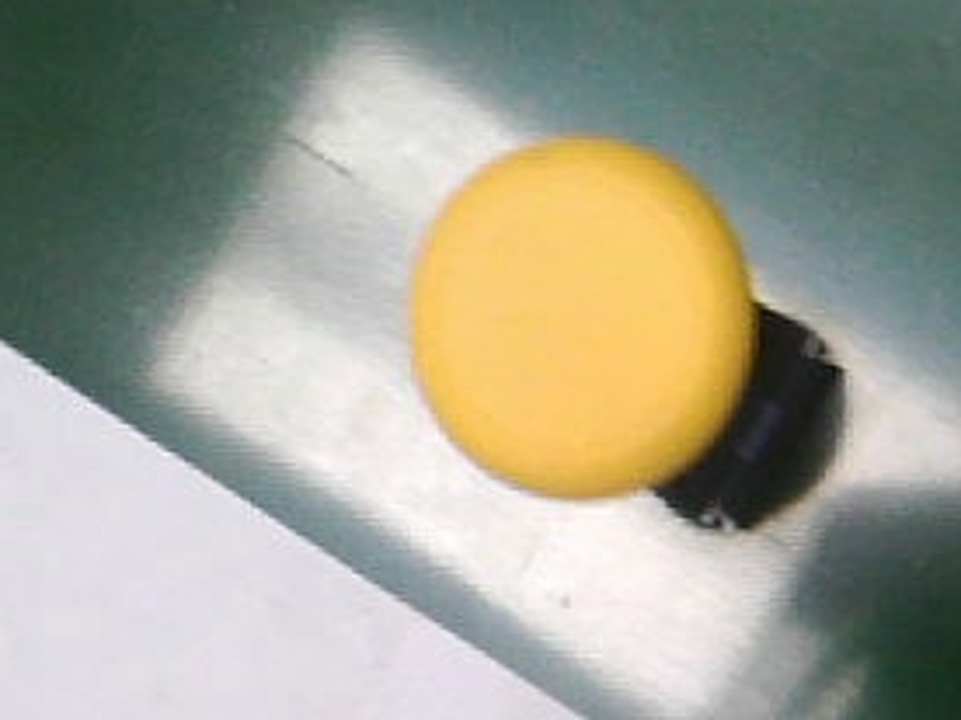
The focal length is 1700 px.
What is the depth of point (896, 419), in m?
0.236
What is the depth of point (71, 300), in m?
0.250
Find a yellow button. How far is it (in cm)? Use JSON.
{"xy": [579, 286], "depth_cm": 13.7}
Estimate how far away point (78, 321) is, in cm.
25.1
